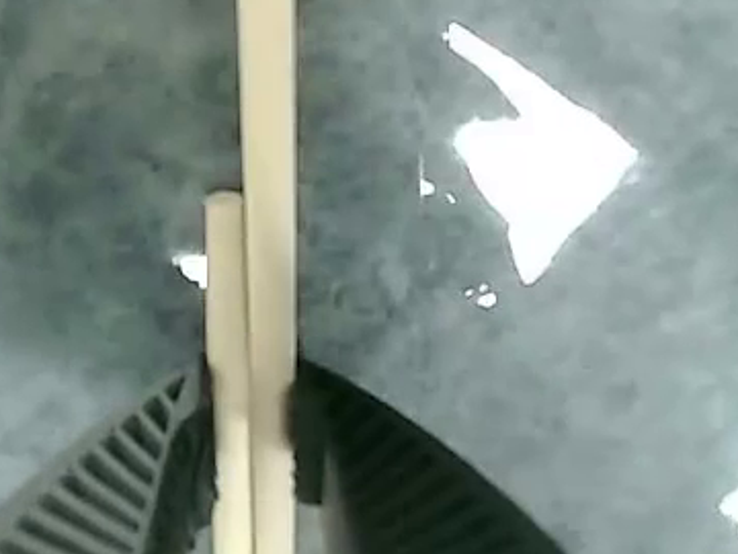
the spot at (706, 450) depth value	14 centimeters
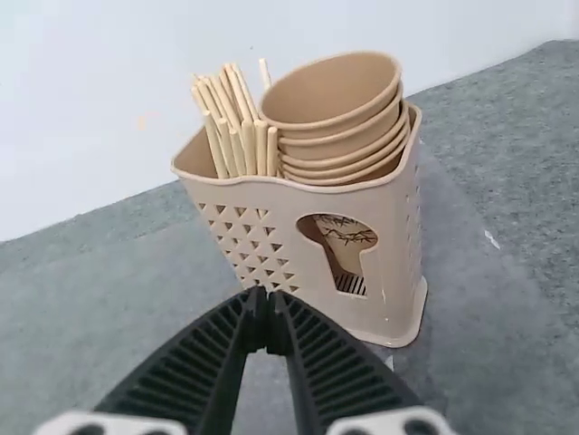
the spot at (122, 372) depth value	35 centimeters
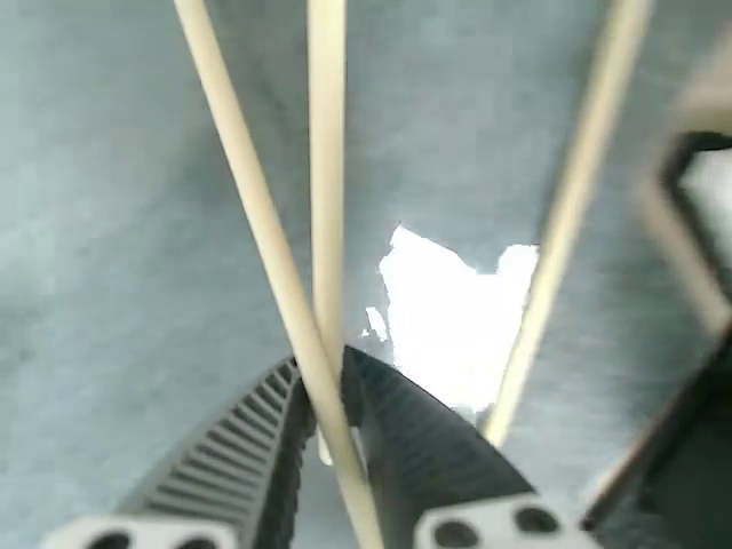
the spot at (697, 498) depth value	17 centimeters
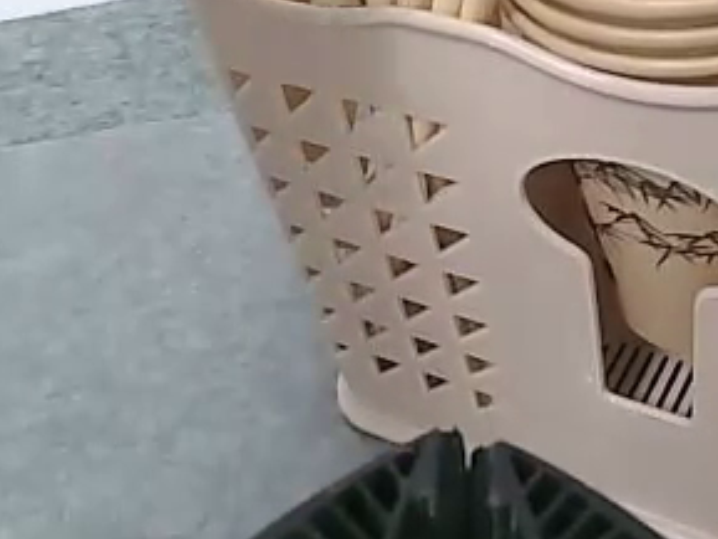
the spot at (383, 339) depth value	31 centimeters
